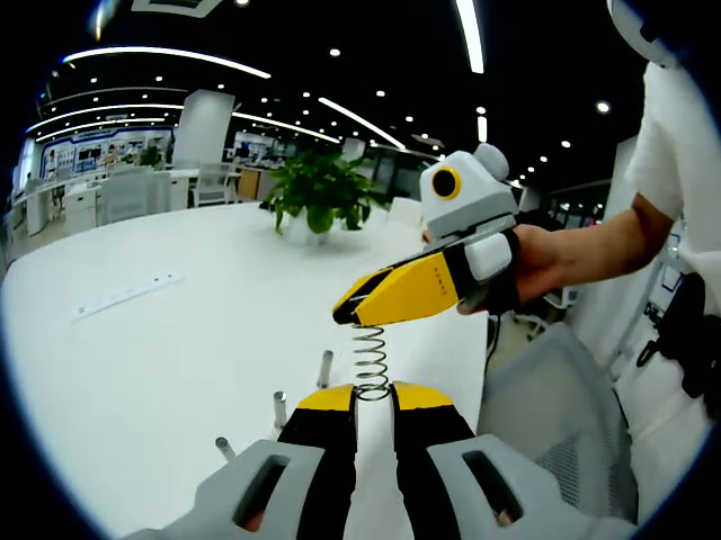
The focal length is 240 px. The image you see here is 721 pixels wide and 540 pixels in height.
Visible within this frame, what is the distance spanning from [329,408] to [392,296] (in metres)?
0.054

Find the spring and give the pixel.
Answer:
[370, 358]

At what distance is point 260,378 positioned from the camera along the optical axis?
0.858ft

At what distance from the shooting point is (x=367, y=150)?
209.32 inches

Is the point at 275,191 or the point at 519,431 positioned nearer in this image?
the point at 519,431

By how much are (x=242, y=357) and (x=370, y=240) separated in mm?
747

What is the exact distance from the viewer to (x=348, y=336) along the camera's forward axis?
389 millimetres

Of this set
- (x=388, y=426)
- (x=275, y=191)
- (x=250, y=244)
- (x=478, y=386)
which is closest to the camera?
(x=388, y=426)

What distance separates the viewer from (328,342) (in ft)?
1.191

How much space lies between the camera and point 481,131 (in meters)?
3.855

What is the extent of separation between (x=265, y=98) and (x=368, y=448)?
6.527 meters

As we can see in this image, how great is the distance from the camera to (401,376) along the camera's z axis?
330mm

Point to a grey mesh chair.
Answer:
[552, 416]

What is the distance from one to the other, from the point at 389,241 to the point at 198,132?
17.478ft

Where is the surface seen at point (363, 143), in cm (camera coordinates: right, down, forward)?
(-16.1, -331.7, 542.6)

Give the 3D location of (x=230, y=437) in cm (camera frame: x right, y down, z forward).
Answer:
(-14.5, 17.1, 17.4)

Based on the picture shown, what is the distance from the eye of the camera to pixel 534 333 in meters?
2.123

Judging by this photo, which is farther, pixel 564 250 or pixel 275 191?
pixel 275 191

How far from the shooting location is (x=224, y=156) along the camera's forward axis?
4604 mm
